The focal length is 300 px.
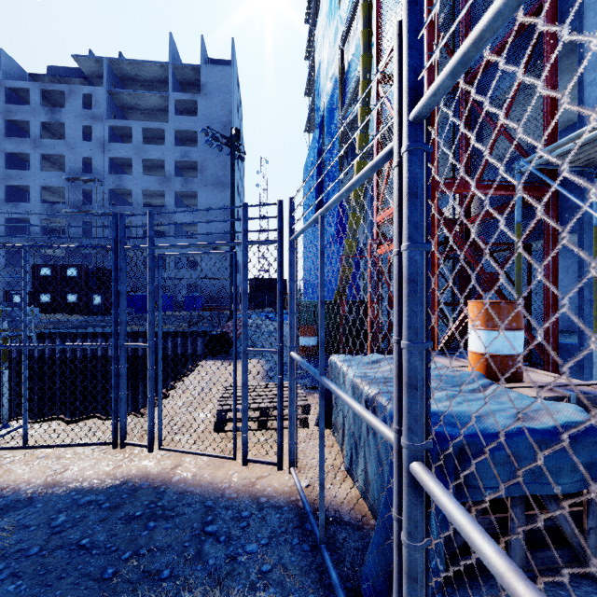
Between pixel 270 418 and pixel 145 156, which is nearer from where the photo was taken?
pixel 270 418

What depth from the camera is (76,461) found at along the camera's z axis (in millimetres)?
3215

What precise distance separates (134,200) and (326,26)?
29.7 m

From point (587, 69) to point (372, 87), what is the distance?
25.3 feet

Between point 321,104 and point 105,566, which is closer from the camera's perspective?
point 105,566

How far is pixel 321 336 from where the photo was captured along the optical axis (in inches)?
79.0

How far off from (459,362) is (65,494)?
481cm

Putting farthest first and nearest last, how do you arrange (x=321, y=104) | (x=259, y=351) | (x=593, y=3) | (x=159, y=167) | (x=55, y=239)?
(x=159, y=167), (x=55, y=239), (x=321, y=104), (x=593, y=3), (x=259, y=351)

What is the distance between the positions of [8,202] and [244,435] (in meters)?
50.3

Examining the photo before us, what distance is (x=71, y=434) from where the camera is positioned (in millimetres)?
3898

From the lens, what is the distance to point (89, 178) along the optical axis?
3603 centimetres

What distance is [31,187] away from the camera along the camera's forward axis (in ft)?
121

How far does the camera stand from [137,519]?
236 centimetres

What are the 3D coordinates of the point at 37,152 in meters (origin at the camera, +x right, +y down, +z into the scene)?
(-32.32, -18.10, 37.00)

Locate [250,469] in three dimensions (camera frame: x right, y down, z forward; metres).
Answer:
(-0.49, 1.75, 3.04)

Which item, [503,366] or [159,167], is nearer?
[503,366]

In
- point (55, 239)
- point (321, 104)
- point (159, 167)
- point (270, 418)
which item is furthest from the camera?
point (159, 167)

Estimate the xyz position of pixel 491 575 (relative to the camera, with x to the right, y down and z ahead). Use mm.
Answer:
(1162, 1669, 1801)

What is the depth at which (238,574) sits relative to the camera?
1.88 m

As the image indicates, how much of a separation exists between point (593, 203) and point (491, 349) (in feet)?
14.0

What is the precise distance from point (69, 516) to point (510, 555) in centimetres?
317

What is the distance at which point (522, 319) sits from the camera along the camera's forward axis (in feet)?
10.8

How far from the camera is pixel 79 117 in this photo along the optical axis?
123ft
